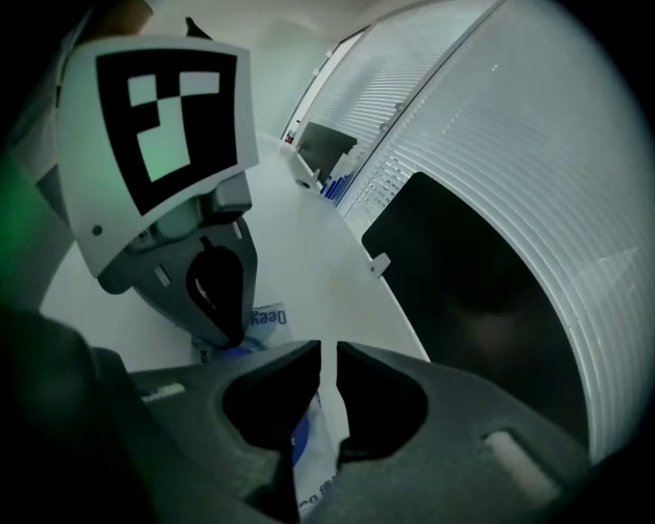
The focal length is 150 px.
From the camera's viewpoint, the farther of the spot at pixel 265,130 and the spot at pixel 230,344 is the spot at pixel 265,130.
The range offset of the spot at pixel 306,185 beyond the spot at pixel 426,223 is 27.6cm.
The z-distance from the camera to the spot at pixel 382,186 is 41.6cm.
